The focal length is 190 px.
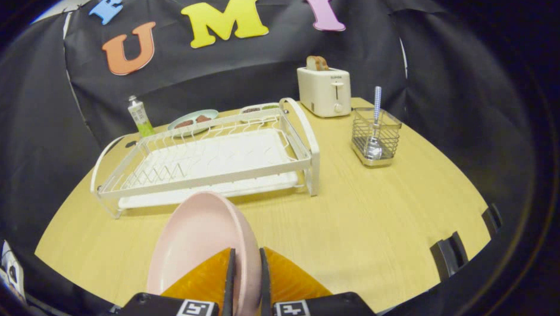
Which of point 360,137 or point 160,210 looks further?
point 360,137

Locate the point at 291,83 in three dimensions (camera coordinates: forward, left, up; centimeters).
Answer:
(79.3, -6.1, 38.0)

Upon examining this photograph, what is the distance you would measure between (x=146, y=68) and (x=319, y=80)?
73.3 cm

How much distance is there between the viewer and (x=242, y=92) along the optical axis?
788 mm

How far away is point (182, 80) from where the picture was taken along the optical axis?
2.297ft

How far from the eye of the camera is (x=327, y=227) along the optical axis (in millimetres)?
250

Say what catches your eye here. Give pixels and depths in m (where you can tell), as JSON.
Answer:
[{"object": "green-and-white tube", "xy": [139, 117], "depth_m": 0.511}, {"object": "wooden table", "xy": [369, 229], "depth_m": 0.239}, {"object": "white wire dish rack", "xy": [214, 161]}, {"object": "wire basket", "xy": [377, 136]}, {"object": "white toaster", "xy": [324, 91], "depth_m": 0.522}]

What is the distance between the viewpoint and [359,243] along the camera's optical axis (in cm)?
22.0

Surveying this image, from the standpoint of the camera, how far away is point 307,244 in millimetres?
227

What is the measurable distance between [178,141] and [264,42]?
0.593m

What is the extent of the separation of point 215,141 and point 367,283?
48.2 centimetres

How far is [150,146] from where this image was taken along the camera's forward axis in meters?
0.477

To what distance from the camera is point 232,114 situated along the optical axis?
724mm

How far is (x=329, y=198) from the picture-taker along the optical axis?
11.83 inches

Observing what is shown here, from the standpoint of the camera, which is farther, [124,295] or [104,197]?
[104,197]

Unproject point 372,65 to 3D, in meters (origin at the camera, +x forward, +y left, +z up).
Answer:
(0.755, -0.481, 0.531)

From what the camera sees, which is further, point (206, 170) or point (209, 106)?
point (209, 106)

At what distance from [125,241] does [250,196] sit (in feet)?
0.814
